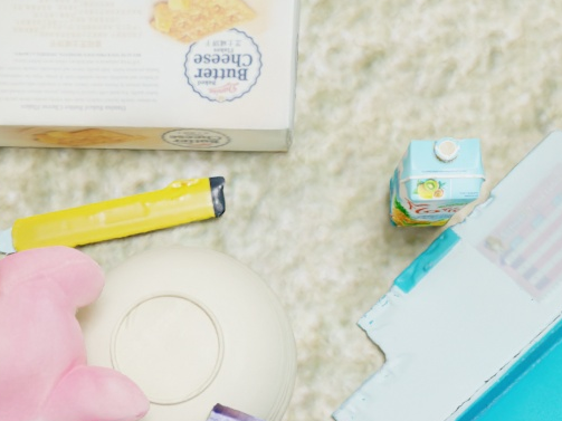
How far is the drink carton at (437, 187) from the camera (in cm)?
59.4
